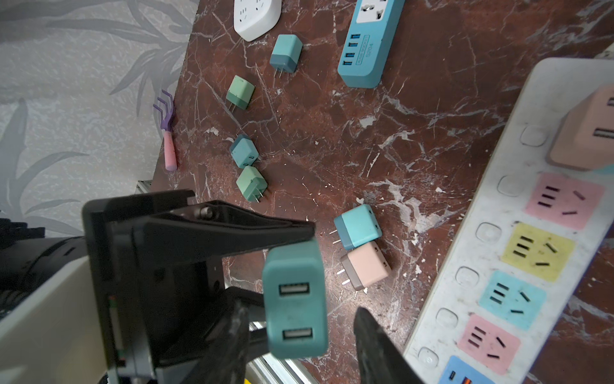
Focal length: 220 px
Looking at the image, how far left or right of the fingertips is the blue charger @ (357, 226)?
[A] left by 7.3cm [B] right by 7.3cm
Answer: B
left or right of the gripper, the blue power strip @ (368, 44)?
[A] right [B] left
Answer: A
Which direction, left or right, aligns the end effector with the white power strip @ (491, 210)?
[A] left [B] right
Answer: B
To center the gripper on the green charger @ (251, 183), go left or right?
[A] right [B] left
Answer: B
How far should I advance the hand so its fingertips are level with the white power strip @ (491, 210)?
[A] 10.2cm [B] 20.0cm
Answer: A
Robot: what's my move to the teal USB charger @ (295, 300) in my own frame, on all axes?
Answer: Left by 0.1cm, up by 1.2cm, back by 0.1cm
Ignoring left-right and up-down, how far ahead of the fingers along the tool axis is the blue charger @ (357, 226)?
[A] 9.5cm [B] 15.5cm
Answer: B
Along the approach direction, how far must the gripper still advance to reach the green charger @ (251, 183)?
[A] 16.8cm [B] 27.3cm
Answer: B
